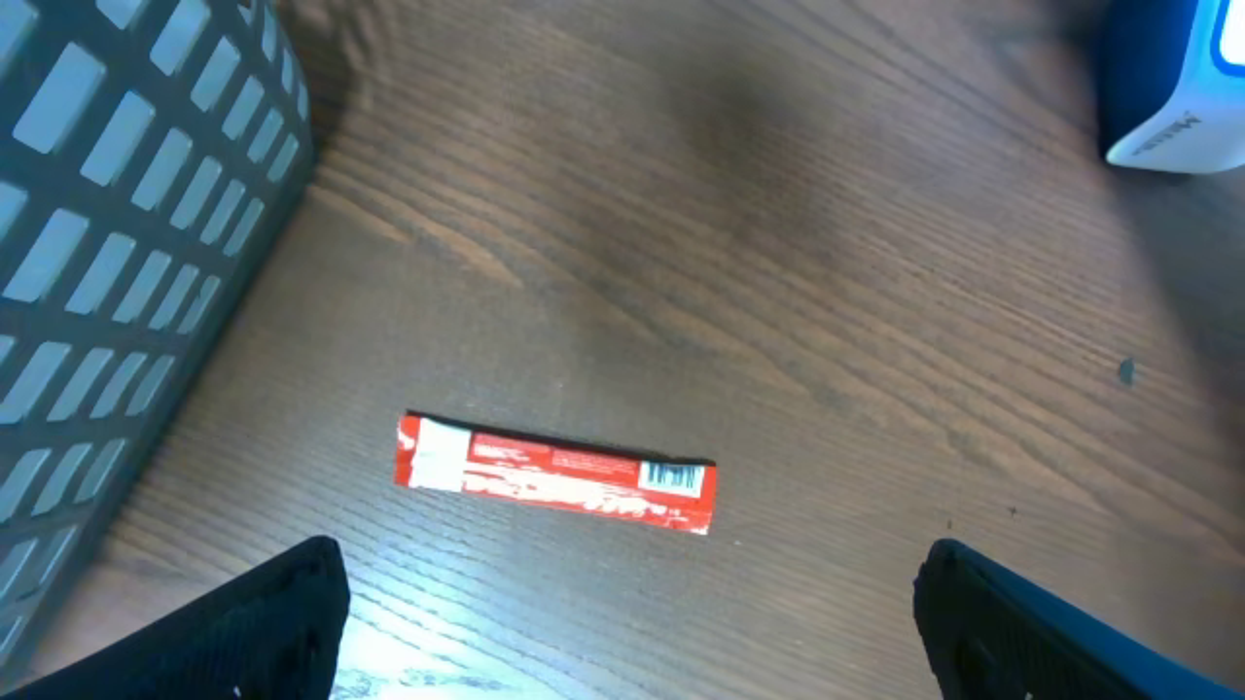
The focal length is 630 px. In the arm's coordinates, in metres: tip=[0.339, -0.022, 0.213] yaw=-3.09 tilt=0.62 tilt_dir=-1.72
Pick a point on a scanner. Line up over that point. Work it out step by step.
Scanner: pixel (1177, 78)
Spot straight below the gripper: (558, 486)
Offset right in the picture ≈ 0.306 m
Offset up in the picture ≈ 0.209 m
Picture right, in the arm's axes = (cos(yaw), sin(yaw)) = (cos(-3.09), sin(-3.09)) = (-0.999, -0.052)
Picture up, in the arm's axes = (-sin(yaw), cos(yaw)) = (0.052, -0.999)
Move = offset right × picture right + offset up × picture up = 0.306 × (-0.999, -0.052) + 0.209 × (0.052, -0.999) = (-0.295, -0.225) m
Target = tip + move = (0.339, -0.022) + (-0.295, -0.225) = (0.044, -0.247) m
Length of the move = √((-0.295)² + (-0.225)²) = 0.371 m
Lined up before moving (within 0.02 m)? 0.371 ≥ 0.02, so no
